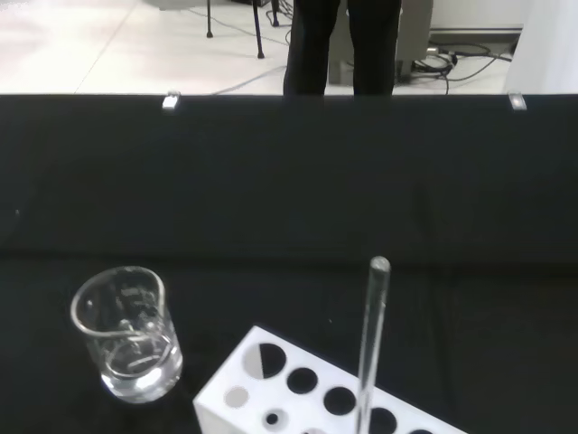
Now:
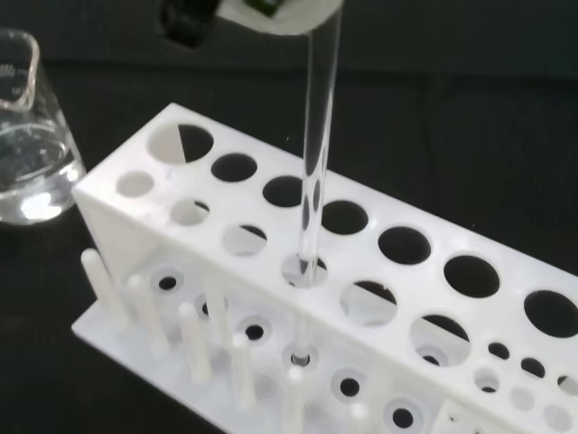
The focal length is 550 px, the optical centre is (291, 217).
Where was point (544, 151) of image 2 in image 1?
[535, 328]
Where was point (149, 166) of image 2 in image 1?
[244, 382]
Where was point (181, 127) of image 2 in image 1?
[261, 345]
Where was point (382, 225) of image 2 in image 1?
[407, 429]
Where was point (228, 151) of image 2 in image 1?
[296, 366]
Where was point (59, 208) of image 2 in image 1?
[165, 388]
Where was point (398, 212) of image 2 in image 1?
[420, 419]
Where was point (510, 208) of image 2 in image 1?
[510, 381]
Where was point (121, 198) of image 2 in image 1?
[228, 409]
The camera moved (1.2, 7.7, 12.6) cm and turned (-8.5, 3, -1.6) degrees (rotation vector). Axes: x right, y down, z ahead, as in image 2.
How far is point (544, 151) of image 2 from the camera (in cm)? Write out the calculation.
In image 1: (535, 328)
Lens distortion: small
Without the rotation = (535, 328) rotated by (8.5, -3, 1.6) degrees = (495, 250)
Shift in y = 250 - 151 = 99 px
Pixels from centre = 250 - 217 = 33 px
Depth = (focal length * move down - pixels from centre * move ahead) / shift = (550 * 7.7 - 33 * 12.6) / 99 = (4235 - 415.8) / 99 = 3819.2 / 99 = 38.6 cm
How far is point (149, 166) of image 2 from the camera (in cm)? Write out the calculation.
In image 1: (244, 382)
Lens distortion: small
Without the rotation = (244, 382) rotated by (8.5, -3, 1.6) degrees = (213, 295)
Shift in y = 295 - 166 = 129 px
Pixels from centre = 295 - 217 = 78 px
Depth = (focal length * move down - pixels from centre * move ahead) / shift = (550 * 7.7 - 78 * 12.6) / 129 = (4235 - 982.8) / 129 = 3252.2 / 129 = 25.2 cm
